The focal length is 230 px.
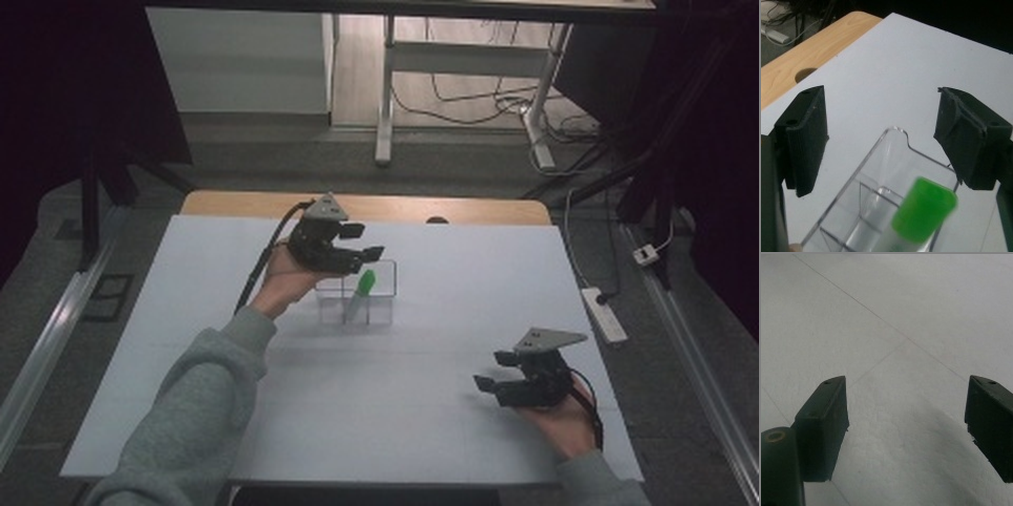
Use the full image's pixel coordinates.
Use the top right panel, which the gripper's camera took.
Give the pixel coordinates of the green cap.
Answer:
(923, 208)

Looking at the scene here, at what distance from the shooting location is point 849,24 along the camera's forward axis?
0.498 meters

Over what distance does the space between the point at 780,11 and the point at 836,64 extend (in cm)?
176.8

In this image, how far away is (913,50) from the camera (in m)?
0.418

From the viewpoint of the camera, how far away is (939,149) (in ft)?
0.939

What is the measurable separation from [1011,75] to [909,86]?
0.180m

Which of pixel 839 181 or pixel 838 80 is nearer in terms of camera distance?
pixel 839 181

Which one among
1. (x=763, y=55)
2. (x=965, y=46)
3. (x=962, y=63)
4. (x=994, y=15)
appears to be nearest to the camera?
(x=962, y=63)

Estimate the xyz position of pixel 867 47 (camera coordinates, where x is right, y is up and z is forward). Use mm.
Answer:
(-36, 142, 412)

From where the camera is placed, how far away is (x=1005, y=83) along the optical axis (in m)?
0.382

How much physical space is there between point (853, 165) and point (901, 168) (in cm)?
7.6

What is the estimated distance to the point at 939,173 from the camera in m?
0.179

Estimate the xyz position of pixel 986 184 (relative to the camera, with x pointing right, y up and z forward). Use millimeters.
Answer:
(39, -23, 93)

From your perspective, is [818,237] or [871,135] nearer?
[818,237]

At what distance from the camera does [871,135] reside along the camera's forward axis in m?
0.291

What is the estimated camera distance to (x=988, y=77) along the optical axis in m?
0.389

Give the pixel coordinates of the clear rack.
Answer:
(875, 173)

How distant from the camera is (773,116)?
292 millimetres

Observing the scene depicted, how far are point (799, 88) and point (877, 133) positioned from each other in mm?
140
